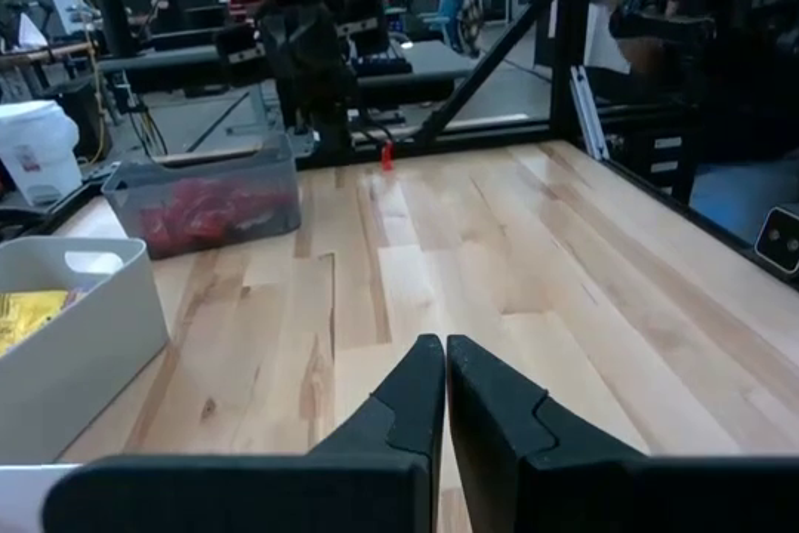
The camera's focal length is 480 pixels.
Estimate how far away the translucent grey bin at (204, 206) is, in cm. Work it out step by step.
True size ≈ 18.1 cm
Edge pixels: (117, 215), (296, 181)
Apparent size = √((296 − 117)² + (215 − 181)²) = 182 px
Depth = focal length × true size / apparent size = 480 × 18.1 / 182 = 47.7 cm
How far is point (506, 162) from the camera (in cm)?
68.6
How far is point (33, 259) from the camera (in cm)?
38.5
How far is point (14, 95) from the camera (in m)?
3.571
